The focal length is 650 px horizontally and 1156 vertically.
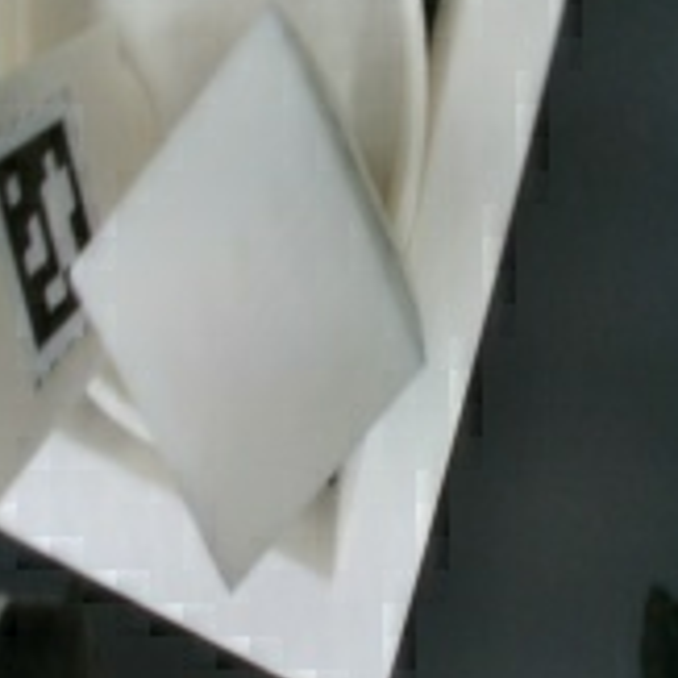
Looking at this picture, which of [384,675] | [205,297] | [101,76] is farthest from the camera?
[384,675]

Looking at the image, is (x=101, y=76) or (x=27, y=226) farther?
(x=101, y=76)

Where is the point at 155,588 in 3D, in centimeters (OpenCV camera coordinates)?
(-4.8, 3.7, 17.4)

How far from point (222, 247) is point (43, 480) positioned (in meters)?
0.101

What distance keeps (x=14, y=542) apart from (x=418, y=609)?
0.412ft

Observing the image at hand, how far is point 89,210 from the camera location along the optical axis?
135 millimetres

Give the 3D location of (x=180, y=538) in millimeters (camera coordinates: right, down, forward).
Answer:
(-41, 29, 171)

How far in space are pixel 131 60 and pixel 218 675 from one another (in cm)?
11.4

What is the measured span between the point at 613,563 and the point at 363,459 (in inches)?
3.63

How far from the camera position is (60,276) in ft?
0.409

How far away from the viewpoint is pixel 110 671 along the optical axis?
0.214m

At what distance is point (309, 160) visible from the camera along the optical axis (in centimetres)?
8.8

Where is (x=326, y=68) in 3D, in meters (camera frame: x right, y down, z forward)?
(-0.003, -0.039, 0.167)

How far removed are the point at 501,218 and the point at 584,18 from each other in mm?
47

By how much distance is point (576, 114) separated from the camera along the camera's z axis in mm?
180

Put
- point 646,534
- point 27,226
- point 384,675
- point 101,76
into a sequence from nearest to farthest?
point 27,226
point 101,76
point 384,675
point 646,534

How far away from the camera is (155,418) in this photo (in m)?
0.094

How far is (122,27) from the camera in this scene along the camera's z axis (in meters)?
0.166

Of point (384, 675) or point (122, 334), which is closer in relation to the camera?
point (122, 334)

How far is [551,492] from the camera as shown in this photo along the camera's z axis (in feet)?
0.667

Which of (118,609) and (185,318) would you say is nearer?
(185,318)

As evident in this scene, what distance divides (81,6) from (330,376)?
0.357 feet

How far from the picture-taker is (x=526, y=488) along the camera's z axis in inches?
7.99
